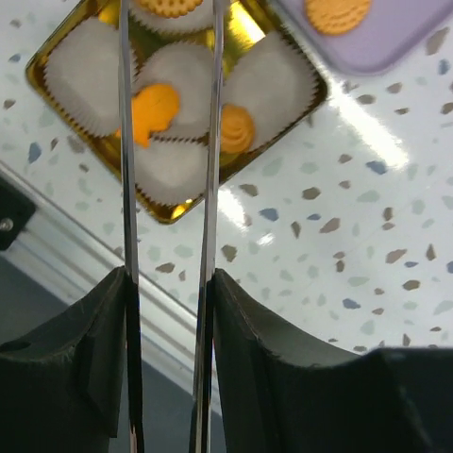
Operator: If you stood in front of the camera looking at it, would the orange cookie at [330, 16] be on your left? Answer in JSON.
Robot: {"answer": "yes"}
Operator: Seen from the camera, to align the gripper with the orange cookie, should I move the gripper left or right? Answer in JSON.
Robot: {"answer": "right"}
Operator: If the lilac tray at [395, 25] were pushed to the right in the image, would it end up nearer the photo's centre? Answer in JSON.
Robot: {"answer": "no"}
